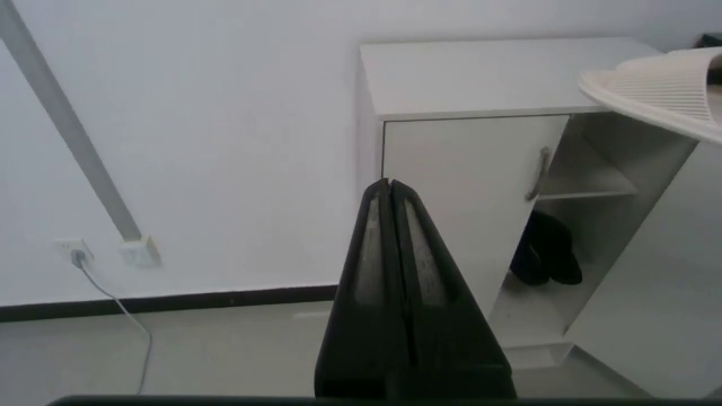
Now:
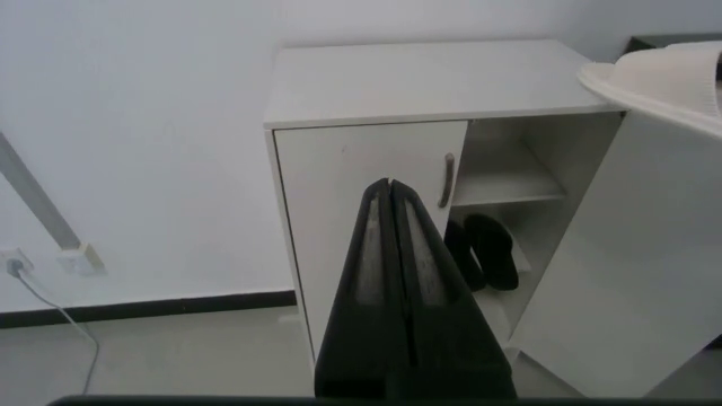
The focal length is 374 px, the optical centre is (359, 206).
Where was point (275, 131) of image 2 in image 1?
[387, 123]
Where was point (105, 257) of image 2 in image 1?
[164, 249]
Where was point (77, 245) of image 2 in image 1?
[138, 237]
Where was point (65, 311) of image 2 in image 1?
[121, 302]
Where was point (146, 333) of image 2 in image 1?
[197, 325]
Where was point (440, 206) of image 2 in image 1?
[527, 199]
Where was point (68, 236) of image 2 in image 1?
[131, 228]
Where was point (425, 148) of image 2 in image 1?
[524, 142]
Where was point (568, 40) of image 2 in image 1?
[639, 37]
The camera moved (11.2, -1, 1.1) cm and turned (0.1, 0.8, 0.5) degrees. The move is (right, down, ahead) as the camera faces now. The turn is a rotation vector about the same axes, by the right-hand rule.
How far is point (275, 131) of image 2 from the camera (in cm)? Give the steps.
In image 1: (387, 123)
Lens distortion: small
Without the rotation = (387, 123) rotated by (-0.1, -0.8, -0.5) degrees = (381, 124)
Parallax in x = 381 - 275 = 106 px
Pixels from centre = 381 - 359 = 22 px
Depth = (focal length * move right - pixels from centre * move ahead) / parallax = (374 * 11.2 - 22 * 1.1) / 106 = (4188.8 - 24.2) / 106 = 4164.6 / 106 = 39.3 cm
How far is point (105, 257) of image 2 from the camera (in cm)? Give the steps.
In image 1: (164, 249)
Lens distortion: small
Without the rotation = (164, 249) rotated by (-0.1, -0.8, -0.5) degrees = (158, 252)
Parallax in x = 158 - 105 = 53 px
Pixels from centre = 158 - 359 = -201 px
Depth = (focal length * move right - pixels from centre * move ahead) / parallax = (374 * 11.2 - (-201) * 1.1) / 53 = (4188.8 - (-221.1)) / 53 = 4409.9 / 53 = 83.2 cm
